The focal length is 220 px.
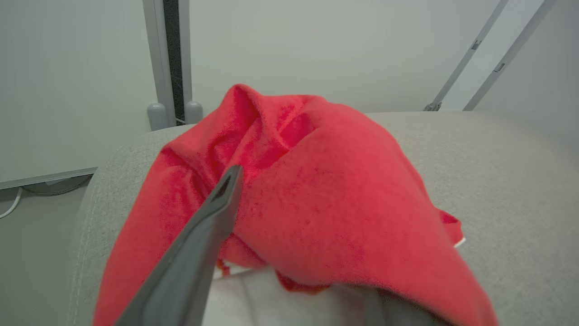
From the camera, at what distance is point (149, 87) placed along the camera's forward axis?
1.506 feet

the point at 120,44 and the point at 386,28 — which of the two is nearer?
the point at 120,44

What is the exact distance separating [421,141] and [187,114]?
19.76 inches

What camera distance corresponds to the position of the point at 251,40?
19.04 inches

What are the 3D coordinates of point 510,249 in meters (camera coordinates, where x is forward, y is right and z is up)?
(0.212, 0.227, -0.089)

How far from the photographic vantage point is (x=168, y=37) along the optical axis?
41.7 cm

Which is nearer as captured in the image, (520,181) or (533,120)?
(520,181)

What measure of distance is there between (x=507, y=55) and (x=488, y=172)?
0.753m

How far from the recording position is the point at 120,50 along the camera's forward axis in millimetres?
392

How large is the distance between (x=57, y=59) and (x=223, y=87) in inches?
11.72

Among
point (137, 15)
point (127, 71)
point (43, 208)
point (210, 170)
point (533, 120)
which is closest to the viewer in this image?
point (210, 170)

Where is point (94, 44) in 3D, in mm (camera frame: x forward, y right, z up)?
(367, -336, 205)

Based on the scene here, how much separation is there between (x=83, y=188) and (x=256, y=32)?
0.589 meters

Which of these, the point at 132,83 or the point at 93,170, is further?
the point at 93,170

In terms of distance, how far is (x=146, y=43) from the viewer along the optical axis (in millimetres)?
403

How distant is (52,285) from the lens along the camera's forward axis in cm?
39.9

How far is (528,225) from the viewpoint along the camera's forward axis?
0.801ft

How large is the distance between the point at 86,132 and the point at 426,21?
94.5 centimetres

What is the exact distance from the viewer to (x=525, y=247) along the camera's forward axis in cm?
21.8

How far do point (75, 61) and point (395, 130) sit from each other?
0.570m

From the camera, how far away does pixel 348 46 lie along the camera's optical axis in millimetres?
597

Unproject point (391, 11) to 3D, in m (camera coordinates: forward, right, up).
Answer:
(0.573, 0.275, 0.401)

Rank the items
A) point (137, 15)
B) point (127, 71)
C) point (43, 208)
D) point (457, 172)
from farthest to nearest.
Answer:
1. point (43, 208)
2. point (127, 71)
3. point (137, 15)
4. point (457, 172)
